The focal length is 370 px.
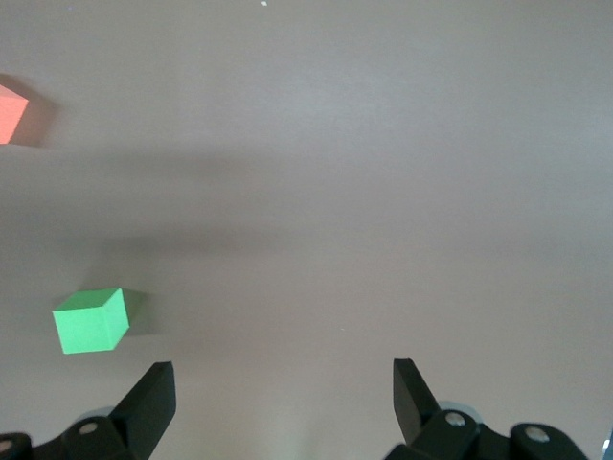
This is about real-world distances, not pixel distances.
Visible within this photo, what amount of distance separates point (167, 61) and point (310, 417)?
1.837 feet

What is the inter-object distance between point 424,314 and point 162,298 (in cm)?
39.2

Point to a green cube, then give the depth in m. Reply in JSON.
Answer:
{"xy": [91, 321], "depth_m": 0.457}

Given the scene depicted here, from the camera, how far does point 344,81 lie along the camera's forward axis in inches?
18.53

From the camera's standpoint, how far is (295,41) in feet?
1.483

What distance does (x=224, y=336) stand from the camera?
54.7 centimetres

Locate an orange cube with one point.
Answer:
(11, 114)

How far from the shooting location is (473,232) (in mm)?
545

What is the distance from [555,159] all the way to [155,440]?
1.964 feet

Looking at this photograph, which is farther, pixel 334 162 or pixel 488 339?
pixel 488 339

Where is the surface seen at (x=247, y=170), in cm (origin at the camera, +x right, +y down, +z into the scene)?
(-8.0, -8.1, 48.7)

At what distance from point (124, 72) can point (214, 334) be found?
1.207 feet

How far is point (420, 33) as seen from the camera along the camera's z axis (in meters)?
0.465

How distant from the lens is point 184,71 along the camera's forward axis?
0.448 metres

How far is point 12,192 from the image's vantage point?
463 mm

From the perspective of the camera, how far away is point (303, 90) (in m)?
0.468

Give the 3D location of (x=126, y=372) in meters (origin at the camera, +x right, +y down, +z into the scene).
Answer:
(-0.270, 0.209, 0.546)

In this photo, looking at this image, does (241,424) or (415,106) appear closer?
(415,106)

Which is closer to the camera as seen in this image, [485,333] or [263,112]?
[263,112]
